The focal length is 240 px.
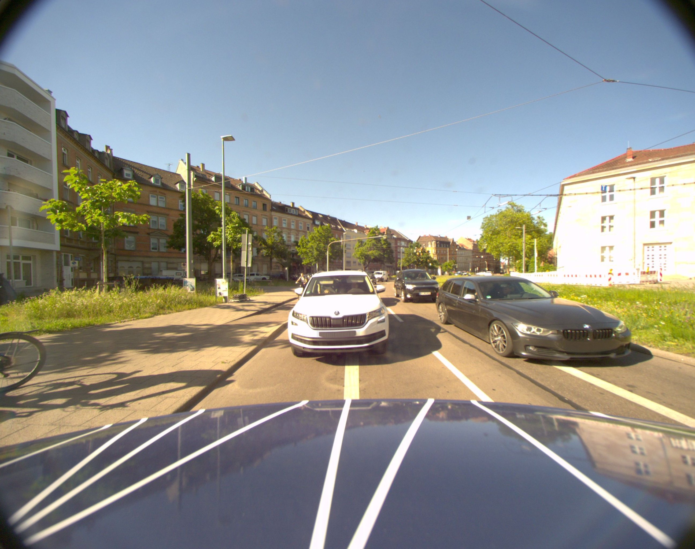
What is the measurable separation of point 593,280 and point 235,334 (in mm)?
25699

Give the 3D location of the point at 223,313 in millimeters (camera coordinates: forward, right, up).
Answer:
(10064, -5176, -1482)

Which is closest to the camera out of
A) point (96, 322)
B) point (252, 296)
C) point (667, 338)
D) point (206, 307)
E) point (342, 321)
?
point (342, 321)

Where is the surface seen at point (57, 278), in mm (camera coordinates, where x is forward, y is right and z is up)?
(23595, -28160, -115)

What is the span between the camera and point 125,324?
750cm

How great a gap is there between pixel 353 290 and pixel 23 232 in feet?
103

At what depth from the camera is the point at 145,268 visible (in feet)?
125

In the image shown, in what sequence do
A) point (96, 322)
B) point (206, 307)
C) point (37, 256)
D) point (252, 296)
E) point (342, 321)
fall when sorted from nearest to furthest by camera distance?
point (342, 321) → point (96, 322) → point (206, 307) → point (252, 296) → point (37, 256)

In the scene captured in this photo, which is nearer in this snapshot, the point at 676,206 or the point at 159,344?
the point at 159,344

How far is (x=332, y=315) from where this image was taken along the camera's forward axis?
13.7 feet

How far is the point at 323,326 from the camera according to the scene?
394cm

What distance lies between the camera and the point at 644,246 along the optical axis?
26.9 m

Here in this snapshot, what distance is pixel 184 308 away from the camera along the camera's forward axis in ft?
33.7

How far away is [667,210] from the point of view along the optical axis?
2557cm

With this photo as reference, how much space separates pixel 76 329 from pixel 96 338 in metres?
1.45

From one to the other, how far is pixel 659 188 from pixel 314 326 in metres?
43.2

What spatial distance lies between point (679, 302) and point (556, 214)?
50.3 m

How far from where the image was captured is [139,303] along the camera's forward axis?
30.3ft

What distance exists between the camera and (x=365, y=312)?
172 inches

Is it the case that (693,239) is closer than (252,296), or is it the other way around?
(252,296)

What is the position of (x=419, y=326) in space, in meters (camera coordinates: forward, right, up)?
(7.45, 2.16, -1.51)

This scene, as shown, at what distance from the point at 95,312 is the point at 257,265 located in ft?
156
